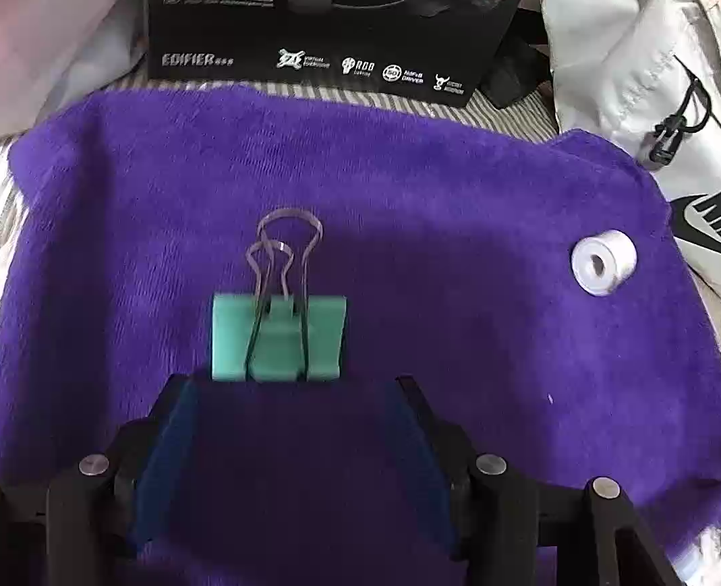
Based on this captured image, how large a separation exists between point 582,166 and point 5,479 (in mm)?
284

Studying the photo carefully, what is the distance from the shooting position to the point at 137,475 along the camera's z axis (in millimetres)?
66

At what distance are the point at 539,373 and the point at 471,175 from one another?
9.6 centimetres

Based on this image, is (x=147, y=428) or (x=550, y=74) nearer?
(x=147, y=428)

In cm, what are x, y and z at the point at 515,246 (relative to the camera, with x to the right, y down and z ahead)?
(7.9, -2.2, 19.8)

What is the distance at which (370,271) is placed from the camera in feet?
0.534

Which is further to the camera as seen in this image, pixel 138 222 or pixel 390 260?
pixel 390 260

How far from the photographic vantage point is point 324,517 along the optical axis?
0.113m

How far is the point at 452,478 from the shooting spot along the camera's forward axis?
0.249 ft

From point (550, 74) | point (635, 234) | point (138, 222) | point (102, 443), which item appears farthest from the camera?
point (550, 74)

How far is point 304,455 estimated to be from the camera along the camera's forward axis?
0.396 ft

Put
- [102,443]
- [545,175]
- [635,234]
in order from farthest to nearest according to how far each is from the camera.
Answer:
[635,234] → [545,175] → [102,443]

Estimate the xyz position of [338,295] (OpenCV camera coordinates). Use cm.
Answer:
(-0.8, 0.1, 15.3)

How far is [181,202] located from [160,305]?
0.043 m

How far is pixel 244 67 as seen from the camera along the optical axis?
0.655 ft

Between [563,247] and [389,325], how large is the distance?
123 millimetres

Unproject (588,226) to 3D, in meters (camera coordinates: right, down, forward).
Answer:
(0.140, -0.038, 0.223)

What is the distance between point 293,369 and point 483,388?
0.247 feet

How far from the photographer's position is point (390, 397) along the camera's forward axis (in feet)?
0.383

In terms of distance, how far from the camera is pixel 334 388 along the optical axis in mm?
134

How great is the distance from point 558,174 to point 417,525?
0.187 metres

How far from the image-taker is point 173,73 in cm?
18.9

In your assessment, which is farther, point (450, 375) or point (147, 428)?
point (450, 375)
